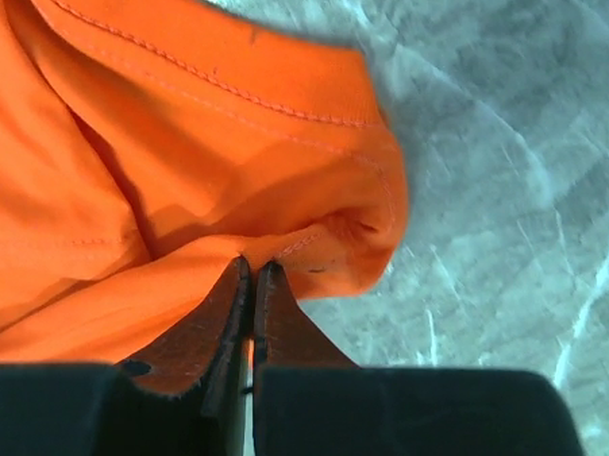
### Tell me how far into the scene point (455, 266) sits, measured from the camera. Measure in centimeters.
That's 17.8cm.

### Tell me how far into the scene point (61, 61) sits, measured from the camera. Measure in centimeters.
That's 15.1cm.

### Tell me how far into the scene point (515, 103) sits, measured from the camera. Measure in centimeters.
That's 14.3cm.

